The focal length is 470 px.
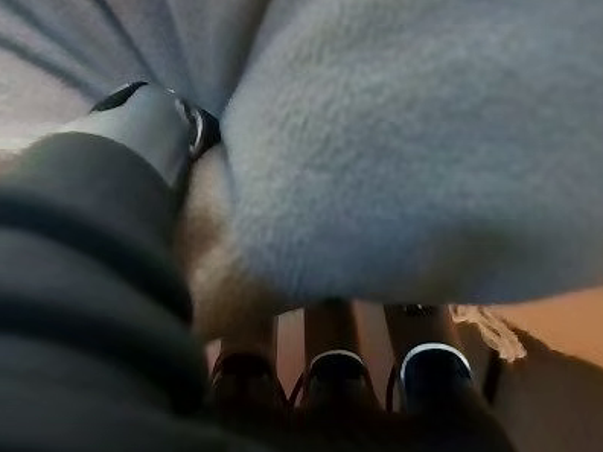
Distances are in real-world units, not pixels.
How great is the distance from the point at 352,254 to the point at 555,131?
0.03 meters

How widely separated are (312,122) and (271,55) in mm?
16

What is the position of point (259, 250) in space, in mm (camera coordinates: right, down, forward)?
(-7, 3, 70)

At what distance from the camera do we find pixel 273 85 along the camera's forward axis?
0.236ft

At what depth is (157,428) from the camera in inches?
1.96

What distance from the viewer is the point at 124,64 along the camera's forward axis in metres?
0.09

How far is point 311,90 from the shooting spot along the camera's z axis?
0.07 metres

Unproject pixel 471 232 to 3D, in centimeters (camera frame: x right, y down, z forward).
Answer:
(2.3, 0.1, 6.7)

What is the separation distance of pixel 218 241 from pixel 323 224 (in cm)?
1.7

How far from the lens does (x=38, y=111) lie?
93 mm

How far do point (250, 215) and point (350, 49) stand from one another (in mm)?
28

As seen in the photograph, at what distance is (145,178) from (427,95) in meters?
0.04

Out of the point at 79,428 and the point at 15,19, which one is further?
the point at 15,19

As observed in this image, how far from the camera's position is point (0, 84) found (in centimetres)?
9.3

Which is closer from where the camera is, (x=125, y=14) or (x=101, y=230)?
(x=101, y=230)

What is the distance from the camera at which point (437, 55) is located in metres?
0.06

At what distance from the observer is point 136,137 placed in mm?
68

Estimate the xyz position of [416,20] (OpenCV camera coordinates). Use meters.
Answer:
(0.015, -0.028, 0.061)

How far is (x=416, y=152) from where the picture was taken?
6.3cm

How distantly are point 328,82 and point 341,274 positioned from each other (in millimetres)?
28
